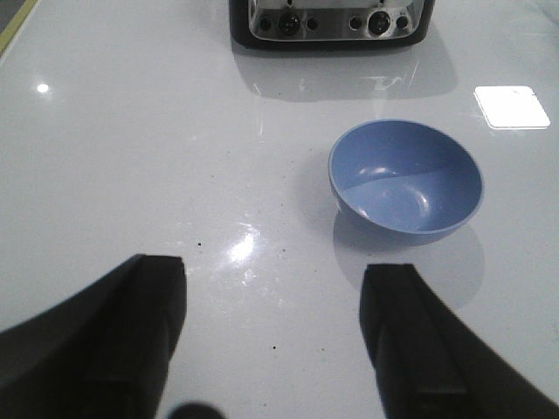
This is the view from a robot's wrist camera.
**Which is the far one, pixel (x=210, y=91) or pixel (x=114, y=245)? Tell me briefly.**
Pixel (x=210, y=91) is further away.

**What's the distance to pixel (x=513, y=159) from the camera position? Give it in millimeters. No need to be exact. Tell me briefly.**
I'd say 464 millimeters.

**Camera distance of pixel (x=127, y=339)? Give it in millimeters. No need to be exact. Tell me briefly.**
Somewhere near 83 millimeters.

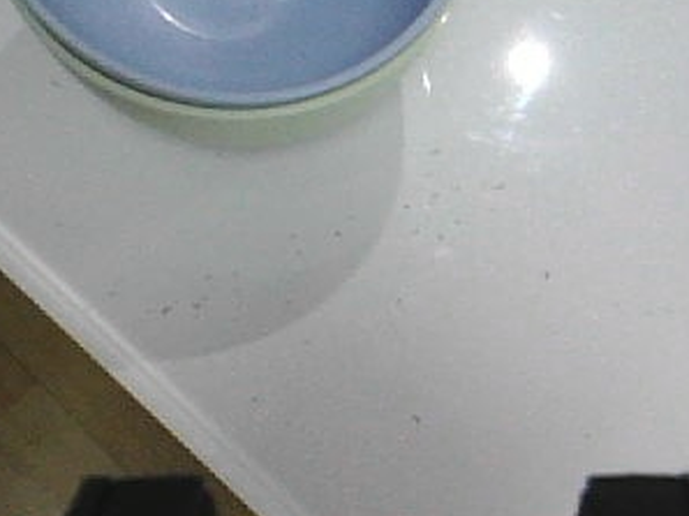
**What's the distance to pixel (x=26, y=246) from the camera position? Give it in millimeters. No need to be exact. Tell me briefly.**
I'd say 346 millimeters.

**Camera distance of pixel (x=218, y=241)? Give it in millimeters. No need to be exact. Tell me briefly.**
Somewhere near 350 millimeters.

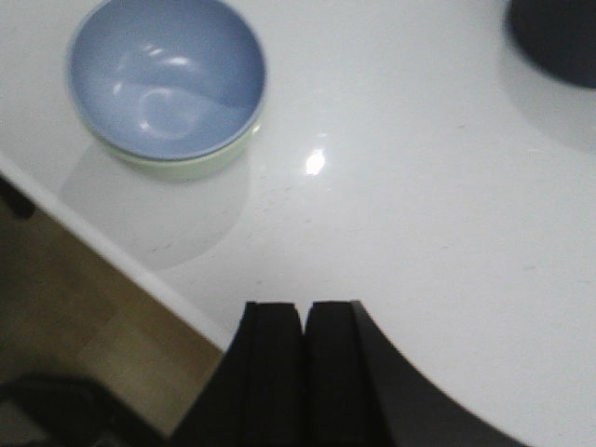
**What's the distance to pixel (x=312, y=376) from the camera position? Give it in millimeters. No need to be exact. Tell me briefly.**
I'd say 88 millimeters.

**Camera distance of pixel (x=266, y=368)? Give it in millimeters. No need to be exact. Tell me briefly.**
Somewhere near 86 millimeters.

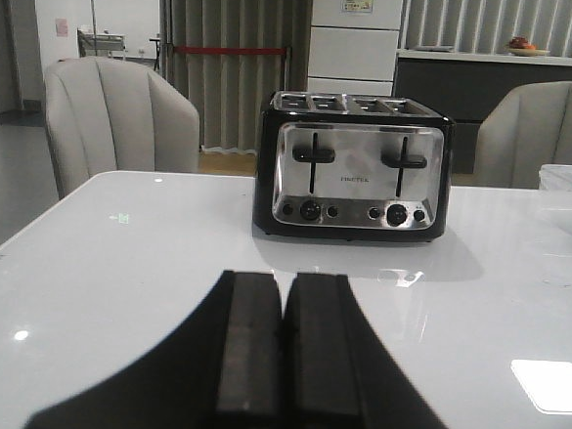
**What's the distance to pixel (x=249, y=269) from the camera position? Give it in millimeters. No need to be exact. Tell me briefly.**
I'd say 570 millimeters.

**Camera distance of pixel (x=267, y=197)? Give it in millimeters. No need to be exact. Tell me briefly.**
Somewhere near 633 millimeters.

